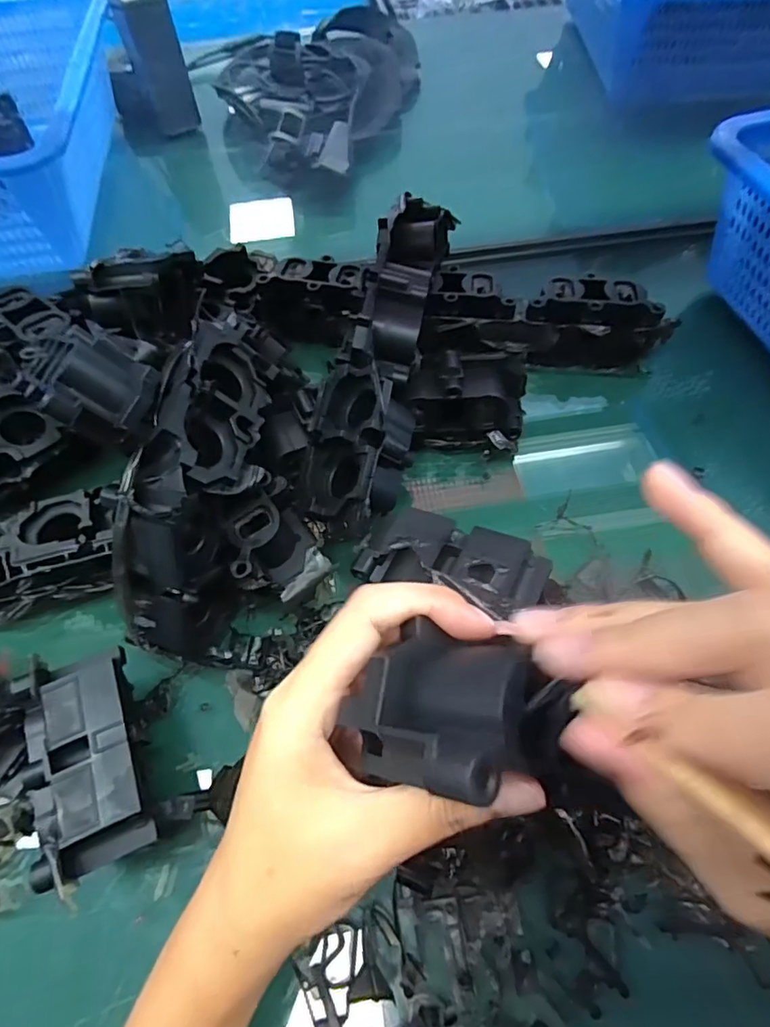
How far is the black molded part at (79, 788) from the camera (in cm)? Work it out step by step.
Edges: (34, 662), (76, 881)
Actual size ≈ 11.3 cm
Apparent size = √((76 - 34)² + (881 - 662)²) = 223 px
Focal length ≈ 540 px
Depth = focal length × actual size / apparent size = 540 × 11.3 / 223 = 27.4 cm
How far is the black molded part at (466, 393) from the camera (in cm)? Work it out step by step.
Edges: (406, 394), (525, 393)
Actual size ≈ 8.4 cm
Apparent size = √((525 - 406)² + (394 - 393)²) = 119 px
Depth = focal length × actual size / apparent size = 540 × 8.4 / 119 = 38.1 cm
